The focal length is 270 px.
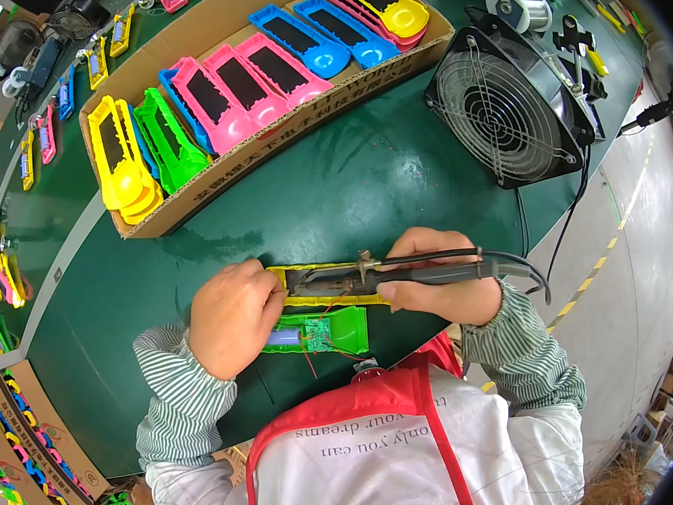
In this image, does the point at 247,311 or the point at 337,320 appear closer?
the point at 247,311

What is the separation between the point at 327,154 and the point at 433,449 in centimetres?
31.4

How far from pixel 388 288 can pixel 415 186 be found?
0.141m

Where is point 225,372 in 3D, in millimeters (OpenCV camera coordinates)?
(-89, 98, 195)

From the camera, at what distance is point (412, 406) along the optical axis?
0.211m

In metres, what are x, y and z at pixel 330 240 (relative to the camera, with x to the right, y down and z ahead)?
(-0.006, -0.013, 0.297)

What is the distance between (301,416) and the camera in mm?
226

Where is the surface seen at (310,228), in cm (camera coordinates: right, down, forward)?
(-2.8, -2.7, 29.6)

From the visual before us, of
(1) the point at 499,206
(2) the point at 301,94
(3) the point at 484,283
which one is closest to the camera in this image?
(3) the point at 484,283

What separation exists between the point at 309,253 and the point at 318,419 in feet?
0.567

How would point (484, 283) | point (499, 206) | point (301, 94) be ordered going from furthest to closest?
point (499, 206)
point (301, 94)
point (484, 283)

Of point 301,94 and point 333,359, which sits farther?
point 333,359

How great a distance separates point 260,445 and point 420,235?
24.2 centimetres

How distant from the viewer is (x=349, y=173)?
0.966ft

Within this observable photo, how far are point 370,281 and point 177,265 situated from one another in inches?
9.26

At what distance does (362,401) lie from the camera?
22.3cm

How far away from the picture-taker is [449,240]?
0.654 feet

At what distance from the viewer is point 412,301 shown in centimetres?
20.2

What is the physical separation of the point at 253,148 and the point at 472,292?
225 millimetres

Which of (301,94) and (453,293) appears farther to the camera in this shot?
(301,94)

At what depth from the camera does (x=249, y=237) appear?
297 mm

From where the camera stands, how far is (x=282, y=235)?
29.7 centimetres

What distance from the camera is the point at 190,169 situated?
24.9 centimetres
